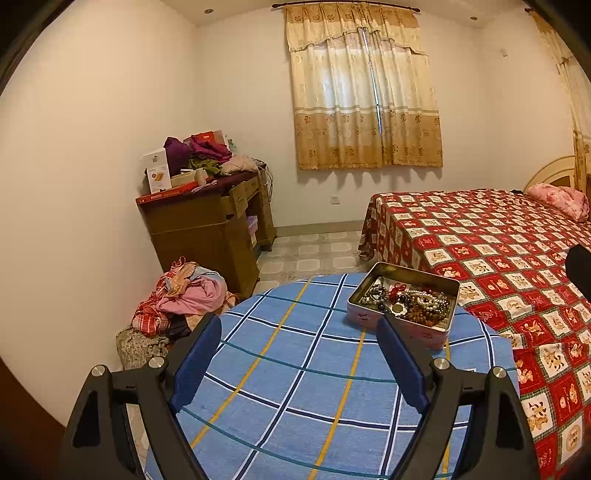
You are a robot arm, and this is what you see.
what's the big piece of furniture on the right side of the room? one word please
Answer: bed
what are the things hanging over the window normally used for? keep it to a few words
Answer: blocking light and giving privacy
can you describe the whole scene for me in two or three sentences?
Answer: it's a bedroom with pale walls, a tiled floor and a curtained window at the back. a brown desk piled with stuff stands on the left near a heap of clothes, and there's a bed with a red patterned cover on the right. up front, an open tin full of jewelry sits on a blue checked cloth, with black gripper parts at the edges of the view.
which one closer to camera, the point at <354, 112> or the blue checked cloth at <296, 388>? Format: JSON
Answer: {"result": "blue checked cloth at <296, 388>"}
